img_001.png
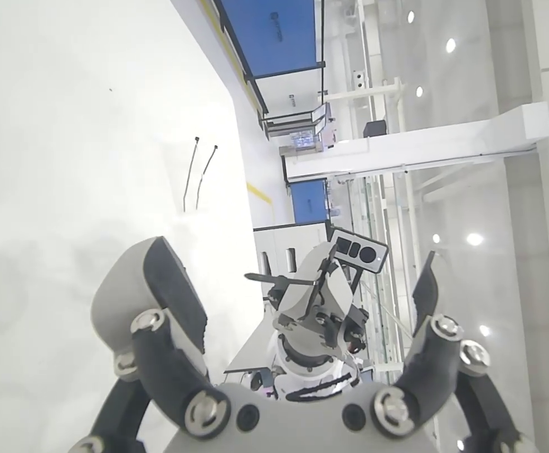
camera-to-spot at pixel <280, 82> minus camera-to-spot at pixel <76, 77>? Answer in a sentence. I'd say 2.84 meters.
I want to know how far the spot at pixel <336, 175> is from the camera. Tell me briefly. Close to 4.29 meters.
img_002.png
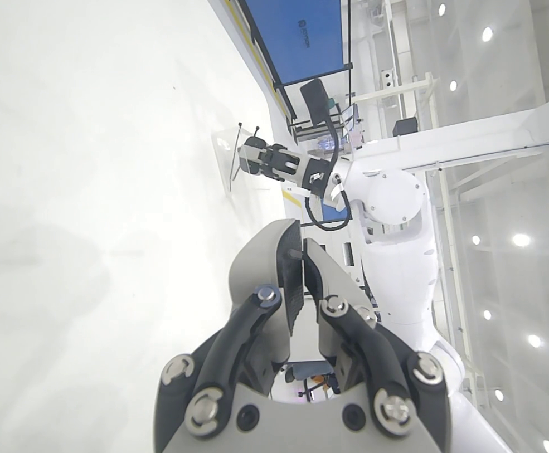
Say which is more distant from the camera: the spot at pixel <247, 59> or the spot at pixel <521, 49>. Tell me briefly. Looks like the spot at pixel <521, 49>.
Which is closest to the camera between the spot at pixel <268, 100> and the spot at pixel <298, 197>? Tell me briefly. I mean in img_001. The spot at pixel <268, 100>, I think.
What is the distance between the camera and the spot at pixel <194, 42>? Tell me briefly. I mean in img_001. Close to 0.47 meters.
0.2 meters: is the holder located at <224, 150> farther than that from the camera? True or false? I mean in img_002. True
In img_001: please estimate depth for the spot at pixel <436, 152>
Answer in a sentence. The spot at pixel <436, 152> sits about 3.33 meters away.
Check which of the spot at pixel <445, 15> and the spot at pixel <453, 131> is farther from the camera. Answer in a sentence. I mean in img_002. I think the spot at pixel <445, 15>.
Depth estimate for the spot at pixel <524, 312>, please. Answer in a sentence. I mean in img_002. It's roughly 3.16 meters from the lens.
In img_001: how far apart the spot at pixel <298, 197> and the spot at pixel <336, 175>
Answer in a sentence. It comes to 0.92 meters.
